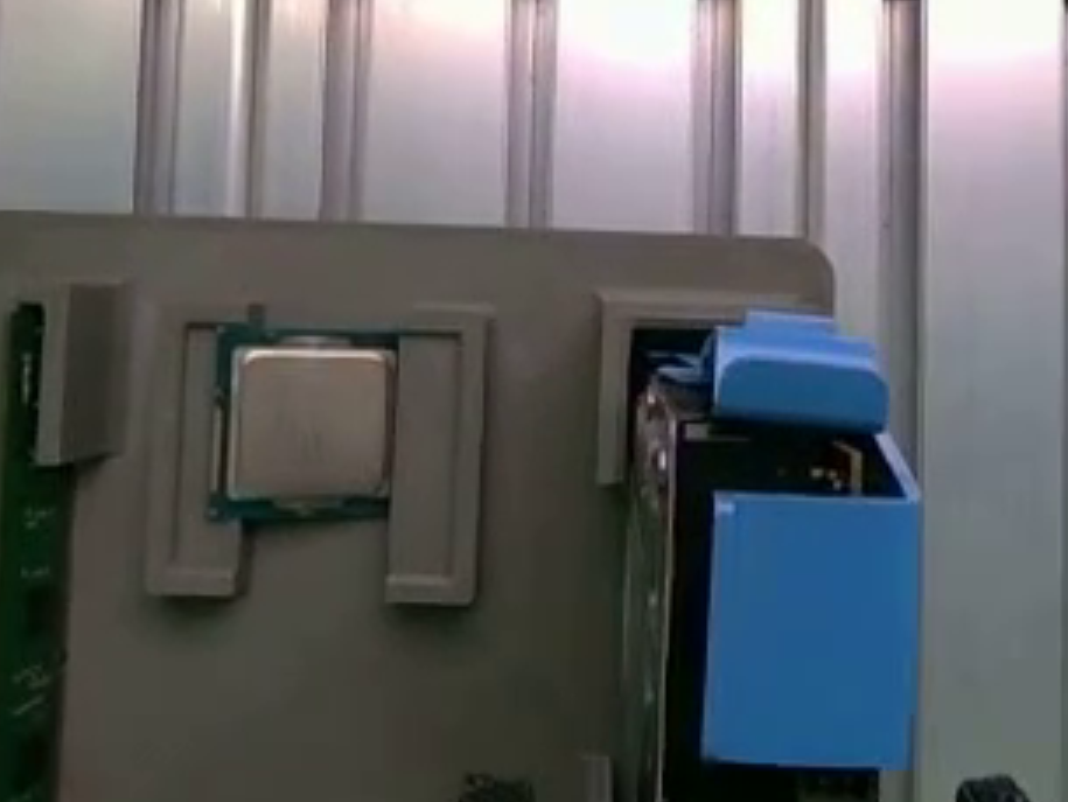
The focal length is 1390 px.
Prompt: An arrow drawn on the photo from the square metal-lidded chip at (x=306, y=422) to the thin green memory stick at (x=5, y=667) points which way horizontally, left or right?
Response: left

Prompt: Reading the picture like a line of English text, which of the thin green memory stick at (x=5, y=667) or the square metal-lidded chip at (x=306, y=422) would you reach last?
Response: the square metal-lidded chip

